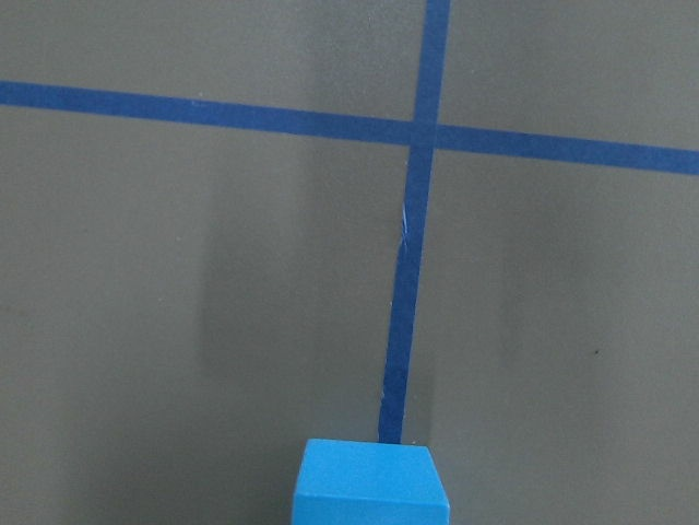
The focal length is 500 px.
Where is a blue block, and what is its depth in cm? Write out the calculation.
Location: (351, 483)
Edge pixels: (297, 482), (440, 482)
Size in the image = 440 - 297 = 143 px
Actual size ≈ 5.0 cm
Depth = focal length × actual size / size in the image = 500 × 5.0 / 143 = 17.5 cm
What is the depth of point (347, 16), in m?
0.210
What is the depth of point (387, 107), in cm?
21.0
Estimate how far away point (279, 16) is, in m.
0.210
